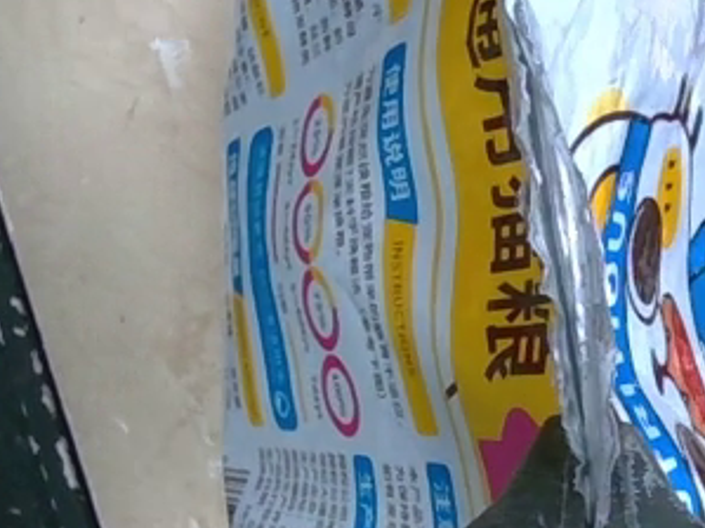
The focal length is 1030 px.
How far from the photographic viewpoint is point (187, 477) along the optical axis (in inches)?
15.37

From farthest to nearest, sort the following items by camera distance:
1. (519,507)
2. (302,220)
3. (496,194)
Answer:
(302,220), (496,194), (519,507)

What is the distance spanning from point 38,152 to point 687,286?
25.7 centimetres

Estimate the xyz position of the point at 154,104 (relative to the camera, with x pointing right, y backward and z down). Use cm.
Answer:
(-6.8, -40.3, -5.7)

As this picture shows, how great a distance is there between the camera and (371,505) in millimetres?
213

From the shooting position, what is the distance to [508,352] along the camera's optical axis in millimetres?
171

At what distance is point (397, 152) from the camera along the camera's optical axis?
0.198 metres

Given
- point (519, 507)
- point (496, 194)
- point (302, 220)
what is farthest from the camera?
point (302, 220)

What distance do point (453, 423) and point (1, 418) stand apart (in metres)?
0.244

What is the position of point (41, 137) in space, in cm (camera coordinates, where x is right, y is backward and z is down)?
(-10.5, -40.1, -4.4)

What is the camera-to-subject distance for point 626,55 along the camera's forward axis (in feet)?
0.586

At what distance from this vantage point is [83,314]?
0.395 metres

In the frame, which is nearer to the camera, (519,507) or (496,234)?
(519,507)

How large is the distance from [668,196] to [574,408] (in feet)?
0.319

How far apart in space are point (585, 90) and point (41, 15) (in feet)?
0.927

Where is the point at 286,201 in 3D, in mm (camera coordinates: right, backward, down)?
(-13, -246, -14)

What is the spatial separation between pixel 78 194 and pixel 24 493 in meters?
0.106

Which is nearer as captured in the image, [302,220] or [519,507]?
[519,507]

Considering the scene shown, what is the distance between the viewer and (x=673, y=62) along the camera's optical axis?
195 millimetres

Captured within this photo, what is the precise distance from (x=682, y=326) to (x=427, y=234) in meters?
0.070

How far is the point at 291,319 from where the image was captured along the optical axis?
0.244 m

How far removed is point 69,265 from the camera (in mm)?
397
